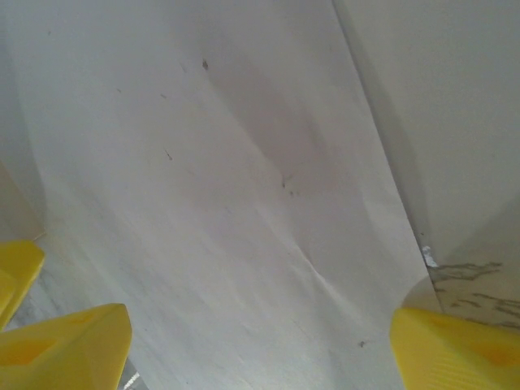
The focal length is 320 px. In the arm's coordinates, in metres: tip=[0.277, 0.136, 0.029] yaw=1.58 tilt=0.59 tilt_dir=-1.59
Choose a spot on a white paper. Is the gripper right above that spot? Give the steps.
White paper: at (223, 201)
Where the gripper would land: (292, 286)
Error right in the picture ≈ -0.027 m
Error up in the picture ≈ 0.025 m
Picture right, in the arm's axes = (cos(yaw), sin(yaw)) = (cos(1.58), sin(1.58)) = (-0.009, 1.000)
Picture up, in the arm's axes = (-sin(yaw), cos(yaw)) = (-1.000, -0.009)
Move = error right × picture right + error up × picture up = -0.027 × (-0.009, 1.000) + 0.025 × (-1.000, -0.009) = (-0.025, -0.027) m
Goal = tip + move = (0.277, 0.136) + (-0.025, -0.027) = (0.252, 0.109) m
Distance to move = √((-0.025)² + (-0.027)²) = 0.037 m
Lined up (within 0.02 m)? 0.037 ≥ 0.02, so no
